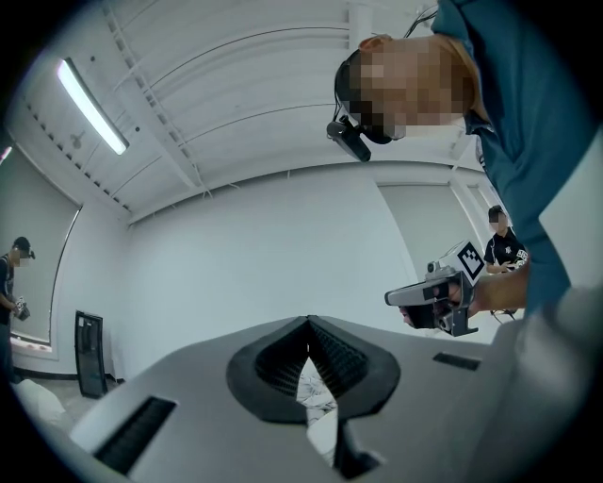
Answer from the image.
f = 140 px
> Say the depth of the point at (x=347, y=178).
1.5 metres
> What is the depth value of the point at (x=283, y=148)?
1.4 metres
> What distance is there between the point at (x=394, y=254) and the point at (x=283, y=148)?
1.6 metres
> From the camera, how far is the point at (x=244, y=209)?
1.5 metres
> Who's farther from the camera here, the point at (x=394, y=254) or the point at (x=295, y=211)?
the point at (x=295, y=211)
